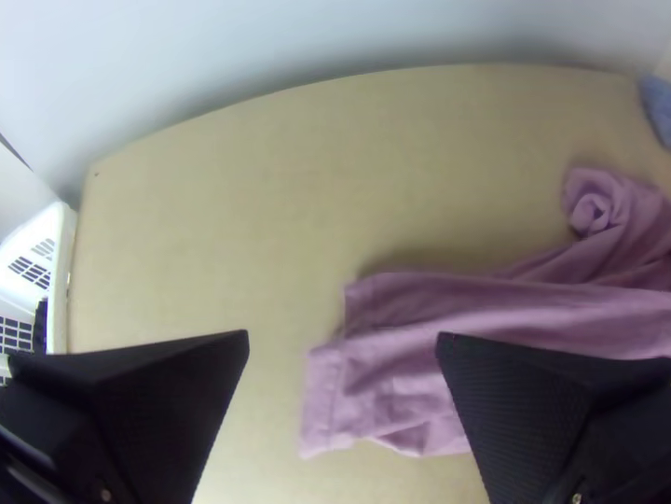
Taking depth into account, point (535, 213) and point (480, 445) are 267 mm apart.
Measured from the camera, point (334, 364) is 240 mm away.
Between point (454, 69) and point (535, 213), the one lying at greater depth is point (454, 69).
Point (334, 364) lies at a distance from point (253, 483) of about 125 mm.
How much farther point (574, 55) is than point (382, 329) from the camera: 271 mm.
